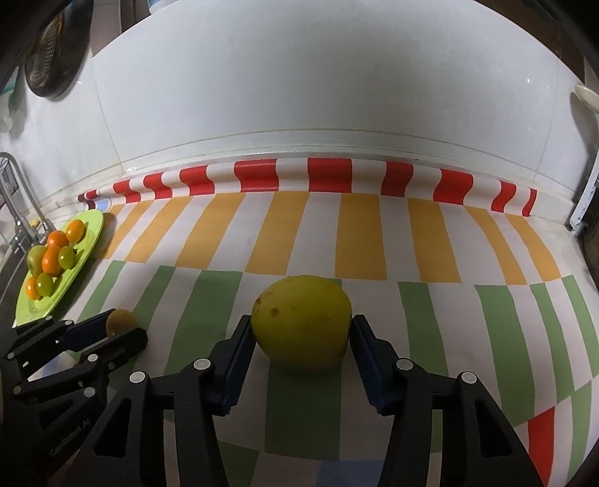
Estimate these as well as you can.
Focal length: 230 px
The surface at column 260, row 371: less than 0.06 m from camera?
no
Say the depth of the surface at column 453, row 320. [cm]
12.8 cm
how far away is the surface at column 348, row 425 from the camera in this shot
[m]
0.094 m
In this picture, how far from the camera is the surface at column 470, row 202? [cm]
20.5 cm
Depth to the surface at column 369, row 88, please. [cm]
16.6 cm
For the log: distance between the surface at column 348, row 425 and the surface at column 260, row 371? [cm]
5.7 cm
